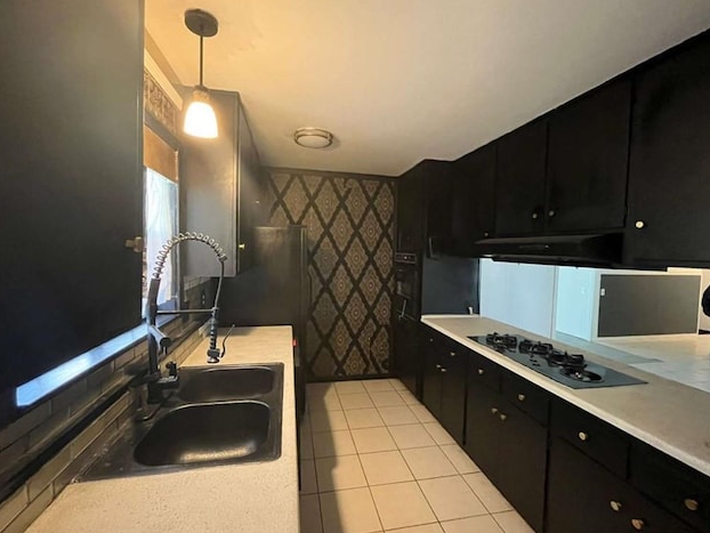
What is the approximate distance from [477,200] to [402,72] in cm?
154

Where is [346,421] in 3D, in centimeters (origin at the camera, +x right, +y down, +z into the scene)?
(-8, 138, 299)

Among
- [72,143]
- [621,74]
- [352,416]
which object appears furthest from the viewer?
[352,416]

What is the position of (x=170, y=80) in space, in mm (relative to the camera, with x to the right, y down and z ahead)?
(-939, -948, 1690)

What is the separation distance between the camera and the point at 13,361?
52 cm

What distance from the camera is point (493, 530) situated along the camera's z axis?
1859mm

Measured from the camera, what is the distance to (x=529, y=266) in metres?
3.15

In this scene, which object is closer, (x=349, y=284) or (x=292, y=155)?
(x=292, y=155)

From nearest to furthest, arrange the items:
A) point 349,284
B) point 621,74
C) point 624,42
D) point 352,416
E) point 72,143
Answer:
1. point 72,143
2. point 624,42
3. point 621,74
4. point 352,416
5. point 349,284

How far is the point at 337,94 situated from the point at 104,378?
5.46ft

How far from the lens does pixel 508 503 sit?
6.71 ft

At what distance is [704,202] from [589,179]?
55cm

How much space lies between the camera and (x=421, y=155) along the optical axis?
3.04 metres

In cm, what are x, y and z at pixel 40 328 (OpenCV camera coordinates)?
(-54, 11, 57)

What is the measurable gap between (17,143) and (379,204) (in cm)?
352

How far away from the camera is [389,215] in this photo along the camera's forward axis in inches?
155

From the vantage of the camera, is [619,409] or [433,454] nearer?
[619,409]

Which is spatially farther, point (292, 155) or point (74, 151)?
point (292, 155)

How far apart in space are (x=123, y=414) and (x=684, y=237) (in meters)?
2.22

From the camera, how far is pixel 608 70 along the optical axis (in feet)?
5.08

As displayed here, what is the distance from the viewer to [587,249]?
1.67 meters

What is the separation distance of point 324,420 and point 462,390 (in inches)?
49.0

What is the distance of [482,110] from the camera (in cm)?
202
